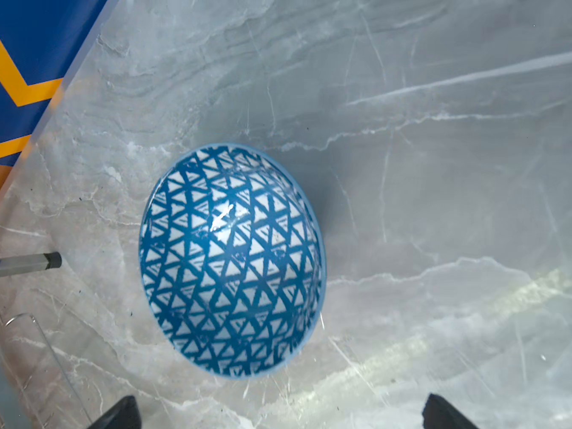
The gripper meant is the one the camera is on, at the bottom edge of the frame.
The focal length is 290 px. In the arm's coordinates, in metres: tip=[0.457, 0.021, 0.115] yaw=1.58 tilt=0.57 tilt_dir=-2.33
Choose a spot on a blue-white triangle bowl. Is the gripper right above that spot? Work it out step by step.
Blue-white triangle bowl: at (231, 260)
Where the gripper would land: (343, 317)
Error right in the image ≈ -0.077 m
Error up in the image ≈ 0.033 m
Image right, in the arm's axes = (cos(yaw), sin(yaw)) = (cos(1.58), sin(1.58)) = (-0.009, 1.000)
Image up, in the arm's axes = (-sin(yaw), cos(yaw)) = (-1.000, -0.009)
Move = error right × image right + error up × image up = -0.077 × (-0.009, 1.000) + 0.033 × (-1.000, -0.009) = (-0.032, -0.077) m
New position = tip + move = (0.457, 0.021) + (-0.032, -0.077) = (0.425, -0.056) m
Length of the move = √((-0.032)² + (-0.077)²) = 0.083 m
Lined up (within 0.02 m)? 0.083 ≥ 0.02, so no
